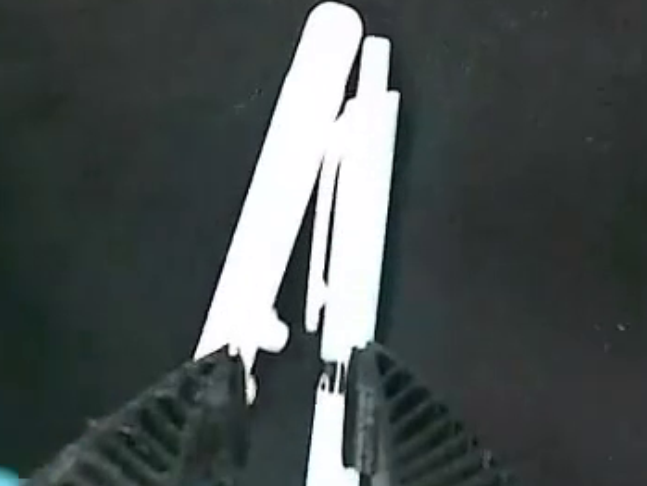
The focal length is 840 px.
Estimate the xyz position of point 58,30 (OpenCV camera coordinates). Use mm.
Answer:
(-57, -45, 180)

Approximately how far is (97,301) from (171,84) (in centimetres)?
5.1

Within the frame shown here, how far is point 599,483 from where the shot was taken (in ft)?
0.61

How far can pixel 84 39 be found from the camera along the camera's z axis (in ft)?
0.59

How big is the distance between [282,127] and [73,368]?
0.07 meters

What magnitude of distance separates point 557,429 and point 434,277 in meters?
0.04

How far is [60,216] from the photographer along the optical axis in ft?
0.60

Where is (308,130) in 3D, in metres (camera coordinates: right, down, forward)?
(-0.003, -0.024, 0.179)

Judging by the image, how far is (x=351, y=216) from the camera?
0.591 feet

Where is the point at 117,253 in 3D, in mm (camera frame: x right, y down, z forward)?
(-45, 2, 184)

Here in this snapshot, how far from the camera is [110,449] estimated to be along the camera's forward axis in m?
0.10

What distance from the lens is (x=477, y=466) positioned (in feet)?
0.34

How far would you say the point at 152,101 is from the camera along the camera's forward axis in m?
0.18

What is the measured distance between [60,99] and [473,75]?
0.290ft

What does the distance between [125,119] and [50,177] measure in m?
0.02

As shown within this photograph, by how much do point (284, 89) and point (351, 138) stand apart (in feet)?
0.06

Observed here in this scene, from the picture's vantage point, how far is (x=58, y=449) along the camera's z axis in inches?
7.50

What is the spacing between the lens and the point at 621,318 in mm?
182
